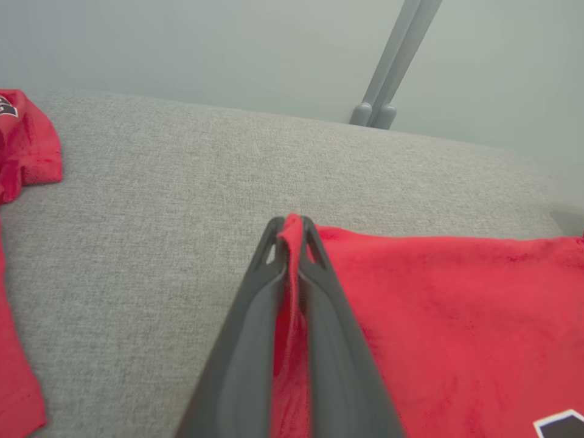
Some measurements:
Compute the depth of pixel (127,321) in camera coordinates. Around 13.2 cm.
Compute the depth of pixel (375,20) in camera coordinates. Around 47.1 cm.
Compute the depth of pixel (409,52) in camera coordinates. Around 51.6 cm.
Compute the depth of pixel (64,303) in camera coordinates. Around 13.0 cm.
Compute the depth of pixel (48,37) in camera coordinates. Around 40.7 cm.
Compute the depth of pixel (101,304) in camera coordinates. Around 13.4 cm.
